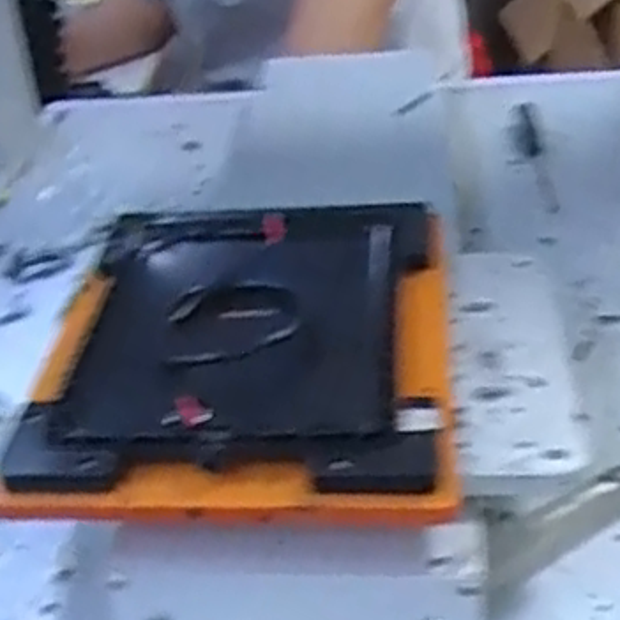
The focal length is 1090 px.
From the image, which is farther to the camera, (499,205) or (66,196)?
(66,196)

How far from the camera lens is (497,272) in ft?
1.522

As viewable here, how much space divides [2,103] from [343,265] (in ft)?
1.291

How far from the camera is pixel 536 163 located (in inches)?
25.76

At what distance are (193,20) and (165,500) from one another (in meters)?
1.197

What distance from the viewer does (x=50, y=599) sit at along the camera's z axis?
1.218 ft

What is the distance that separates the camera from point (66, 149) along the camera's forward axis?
74.3 cm

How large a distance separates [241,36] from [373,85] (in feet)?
2.133

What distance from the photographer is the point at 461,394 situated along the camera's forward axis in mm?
394

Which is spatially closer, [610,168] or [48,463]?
[48,463]

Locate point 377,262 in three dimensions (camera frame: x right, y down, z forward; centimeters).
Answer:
(2.7, -1.9, 44.3)

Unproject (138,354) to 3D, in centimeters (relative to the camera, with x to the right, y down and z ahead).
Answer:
(-6.3, 1.6, 39.8)

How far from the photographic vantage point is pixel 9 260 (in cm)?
59.9

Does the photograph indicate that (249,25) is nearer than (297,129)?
No

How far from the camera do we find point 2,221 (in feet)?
2.153

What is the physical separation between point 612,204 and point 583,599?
304 mm

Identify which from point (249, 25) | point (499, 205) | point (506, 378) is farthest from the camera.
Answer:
point (249, 25)

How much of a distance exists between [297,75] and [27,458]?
19.10 inches

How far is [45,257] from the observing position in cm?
60.6

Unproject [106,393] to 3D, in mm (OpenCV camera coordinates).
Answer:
(-72, 29, 379)

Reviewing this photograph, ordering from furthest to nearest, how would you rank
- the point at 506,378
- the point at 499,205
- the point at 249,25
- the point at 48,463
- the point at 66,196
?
1. the point at 249,25
2. the point at 66,196
3. the point at 499,205
4. the point at 506,378
5. the point at 48,463

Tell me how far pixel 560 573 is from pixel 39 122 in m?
0.547

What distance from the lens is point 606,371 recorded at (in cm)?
47.0
